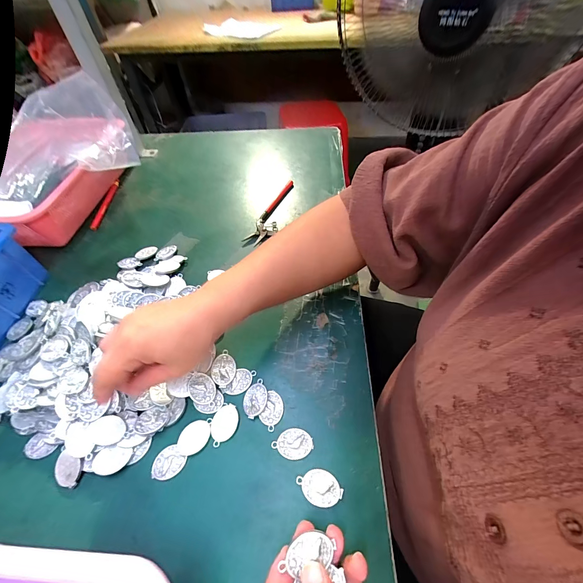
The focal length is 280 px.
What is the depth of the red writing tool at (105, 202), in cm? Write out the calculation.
Opposite edges: (117, 180), (92, 230)
Actual size across the line of sight: about 10.1 cm
Apparent size = sqrt((117 - 92)^2 + (230 - 180)^2) = 56 px
Distance from the camera = focal length * actual size / apparent size = 280 * 10.1 / 56 = 50.5 cm
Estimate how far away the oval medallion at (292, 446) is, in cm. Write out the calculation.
Opposite edges: (282, 456), (307, 432)
Actual size across the line of sight: about 3.2 cm
Apparent size = sqrt((307 - 282)^2 + (456 - 432)^2) = 35 px
Distance from the camera = focal length * actual size / apparent size = 280 * 3.2 / 35 = 25.6 cm
